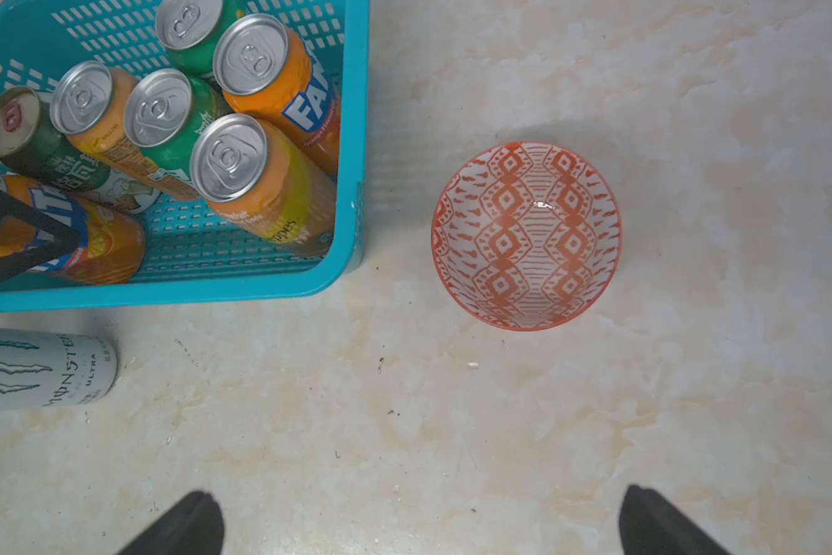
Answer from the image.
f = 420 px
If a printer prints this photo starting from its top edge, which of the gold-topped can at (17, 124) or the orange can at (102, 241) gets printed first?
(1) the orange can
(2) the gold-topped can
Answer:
2
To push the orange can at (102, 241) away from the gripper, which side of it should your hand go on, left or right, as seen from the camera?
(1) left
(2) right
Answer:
2
